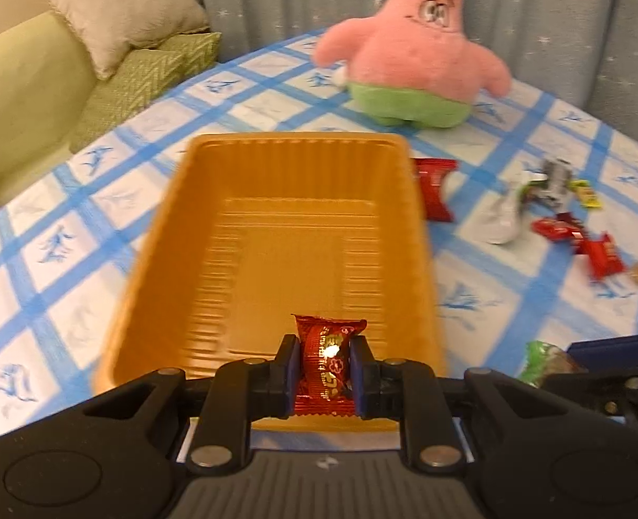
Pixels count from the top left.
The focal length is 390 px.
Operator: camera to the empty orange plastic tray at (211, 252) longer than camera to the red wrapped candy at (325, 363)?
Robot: yep
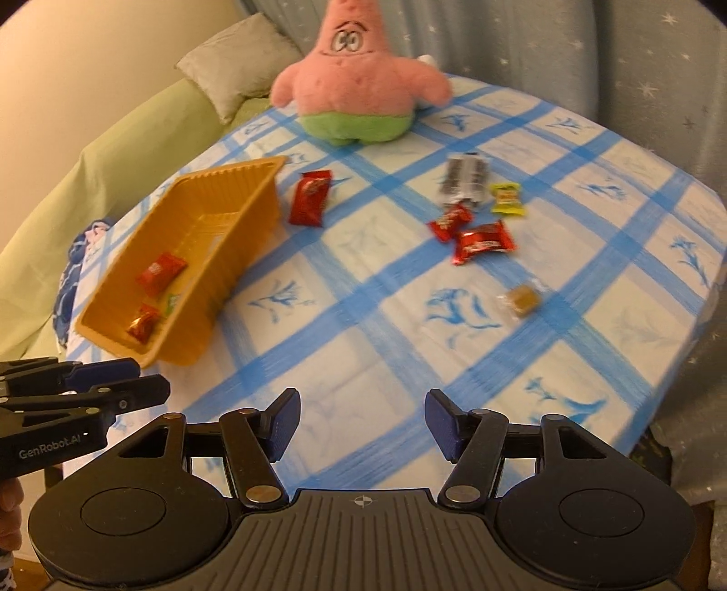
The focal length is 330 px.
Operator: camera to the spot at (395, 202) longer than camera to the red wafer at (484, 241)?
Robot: yep
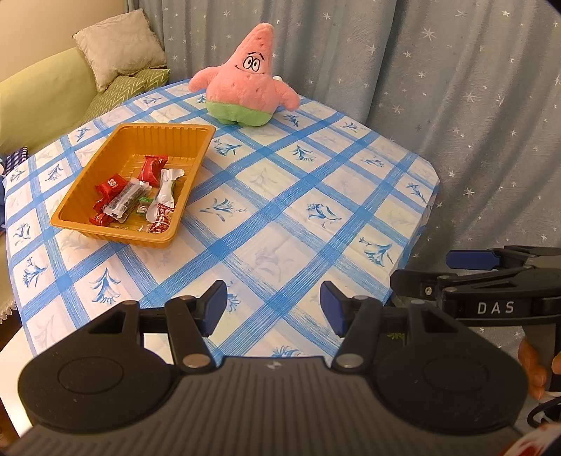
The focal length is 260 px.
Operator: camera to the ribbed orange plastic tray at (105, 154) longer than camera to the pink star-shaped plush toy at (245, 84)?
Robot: nope
